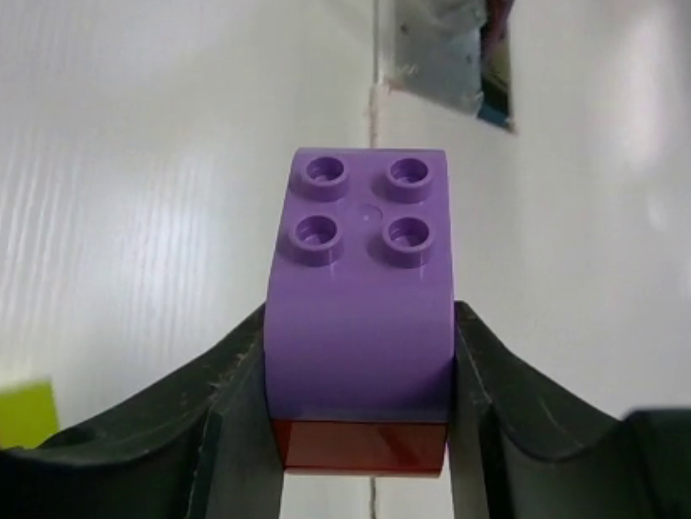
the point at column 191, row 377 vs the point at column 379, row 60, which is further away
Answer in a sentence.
That's the point at column 379, row 60.
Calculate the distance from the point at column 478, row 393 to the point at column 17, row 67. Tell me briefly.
About 26 cm apart.
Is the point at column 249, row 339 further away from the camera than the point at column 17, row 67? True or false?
False
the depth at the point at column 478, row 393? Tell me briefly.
Roughly 9 cm from the viewpoint.
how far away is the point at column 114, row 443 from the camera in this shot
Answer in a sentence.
The camera is 7 cm from the point at column 114, row 443.
